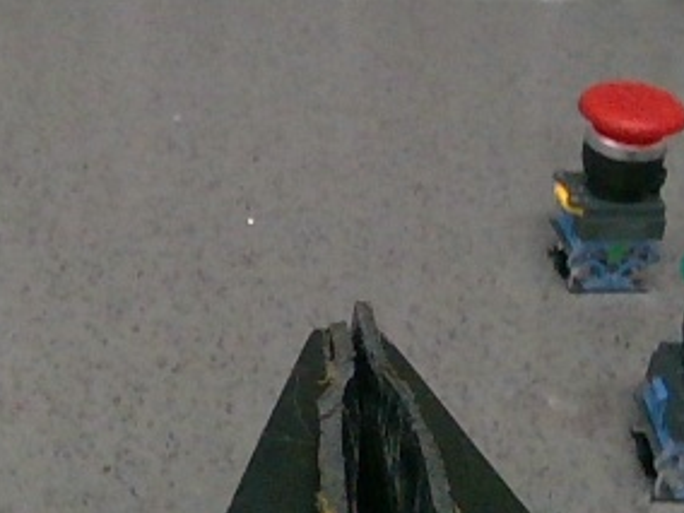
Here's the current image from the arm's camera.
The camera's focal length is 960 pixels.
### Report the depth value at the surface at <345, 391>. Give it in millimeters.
Its depth is about 88 mm.

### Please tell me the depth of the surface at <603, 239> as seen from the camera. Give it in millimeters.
375 mm or so.

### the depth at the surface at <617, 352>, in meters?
Somewhere near 0.360 m.

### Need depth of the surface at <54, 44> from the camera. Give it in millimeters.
It's 566 mm away.

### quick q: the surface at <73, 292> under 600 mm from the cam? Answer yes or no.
Yes.

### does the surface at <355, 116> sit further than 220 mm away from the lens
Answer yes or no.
Yes.

